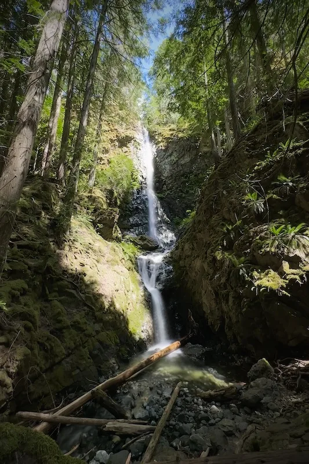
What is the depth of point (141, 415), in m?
3.89
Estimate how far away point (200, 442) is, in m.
3.09
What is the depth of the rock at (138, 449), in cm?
312.3
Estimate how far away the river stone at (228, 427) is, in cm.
336.5
